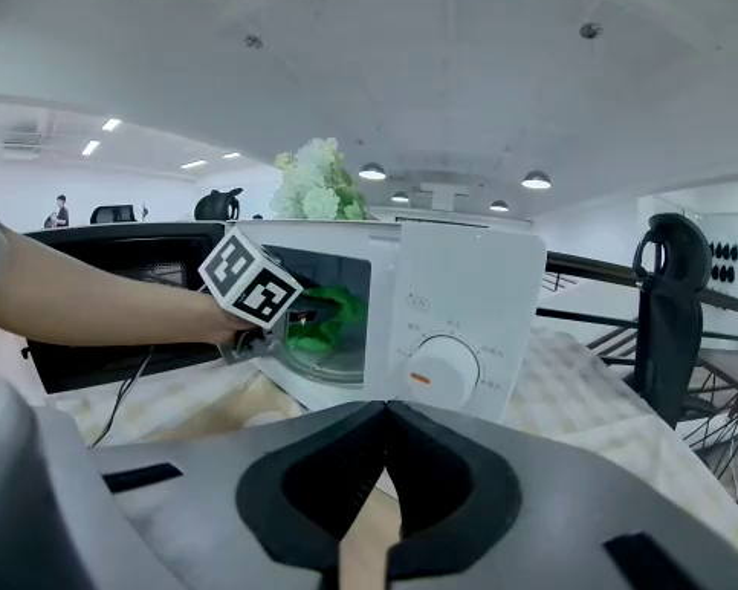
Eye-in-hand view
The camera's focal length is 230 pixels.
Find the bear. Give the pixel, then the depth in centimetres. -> I don't see the bear anywhere in the frame.
Can the camera see the control panel right now? -> Yes.
Give a pixel on the cloth, and its distance along the optical axis in centimetres. -> [326, 317], 34.9 cm
Determine the distance from the point at [408, 249] to the point at [336, 234]. (Unit: centimetres) -> Around 9.5 cm.
How far does the point at [228, 367] lie from the point of view of this shot, in centimetres? -> Estimated at 37.4 cm.
